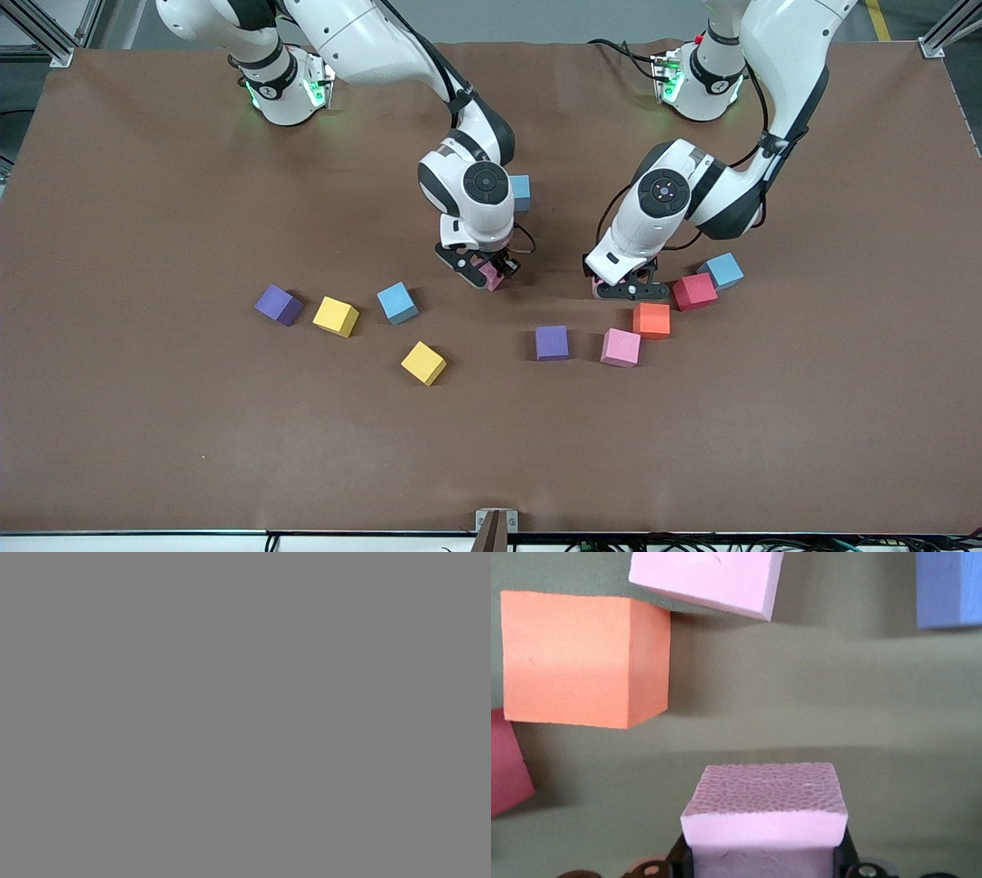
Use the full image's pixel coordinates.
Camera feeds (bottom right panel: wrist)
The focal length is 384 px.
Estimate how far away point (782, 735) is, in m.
0.244
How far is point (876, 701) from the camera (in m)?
0.241
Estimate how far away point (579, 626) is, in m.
0.176
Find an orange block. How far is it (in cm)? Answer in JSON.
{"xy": [584, 658], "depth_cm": 17.8}
